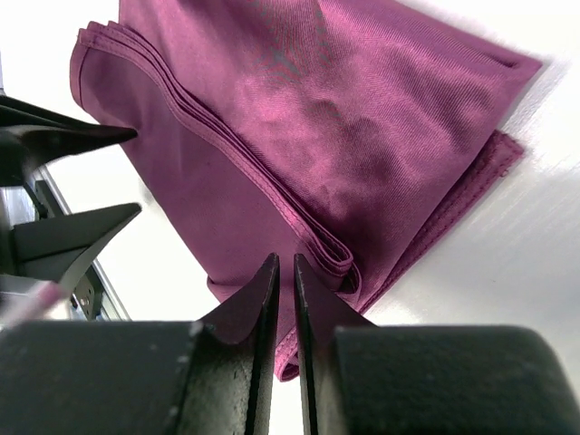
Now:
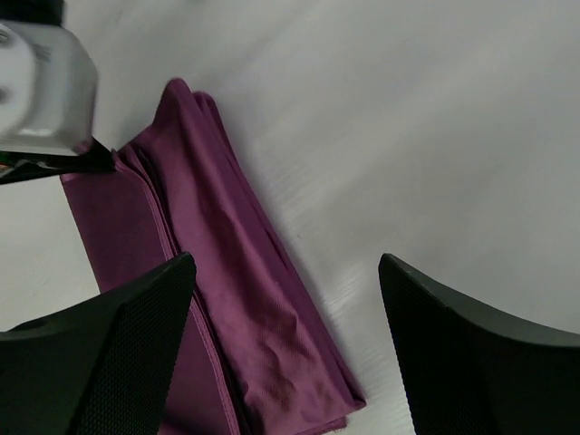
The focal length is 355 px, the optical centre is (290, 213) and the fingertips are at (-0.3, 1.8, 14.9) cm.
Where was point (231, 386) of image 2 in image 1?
[294, 201]
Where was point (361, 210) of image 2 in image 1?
out of view
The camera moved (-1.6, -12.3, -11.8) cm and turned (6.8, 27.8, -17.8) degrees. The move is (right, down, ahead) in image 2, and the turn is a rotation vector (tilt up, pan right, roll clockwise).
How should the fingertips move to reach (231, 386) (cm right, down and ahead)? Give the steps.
In image 1: (294, 201)
Lens distortion: small
Corrected for the turn = (294, 201) rotated by (-6.8, -27.8, 17.8) degrees = (108, 217)
Shift in y = 217 - 386 = -169 px
Pixels from centre = 217 - 213 = 4 px
Depth = (focal length * move down - pixels from centre * move ahead) / shift = (355 * (-12.3) - 4 * (-11.8)) / (-169) = (-4366.5 - (-47.2)) / (-169) = -4319.3 / (-169) = 25.6 cm
Right of the camera ≈ -4.3 cm
Down from the camera ≈ 12.7 cm
Offset = (right, down, depth) - fingertips = (-4.3, 12.7, 25.6) - (-0.3, 1.8, 14.9) = (-4.0, 10.9, 10.7) cm
Would the fingertips close on that exact spot? no
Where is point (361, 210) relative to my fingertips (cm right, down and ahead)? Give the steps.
In image 1: out of view, so can't triangulate
Depth by eye ≈ 23.7 cm
Right of the camera = (x - centre x) * depth / focal length = (361 - 290) * 23.7 / 355 = 4.7 cm
Down from the camera = (y - centre y) * depth / focal length = (210 - 213) * 23.7 / 355 = -0.2 cm
Offset = (right, down, depth) - fingertips = (4.7, -0.2, 23.7) - (-0.3, 1.8, 14.9) = (5.0, -2.0, 8.8) cm
Would the fingertips close on that exact spot? no
